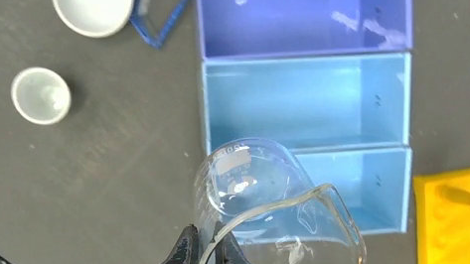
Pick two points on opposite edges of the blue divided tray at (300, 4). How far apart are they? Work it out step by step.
Real size ≈ 17.8 cm
Edges: (197, 8), (411, 2)
Size in the image = sqrt((411 - 197)^2 + (8 - 2)^2) = 214 px
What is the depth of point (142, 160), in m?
0.373
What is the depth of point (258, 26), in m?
0.362
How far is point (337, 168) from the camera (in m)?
0.395
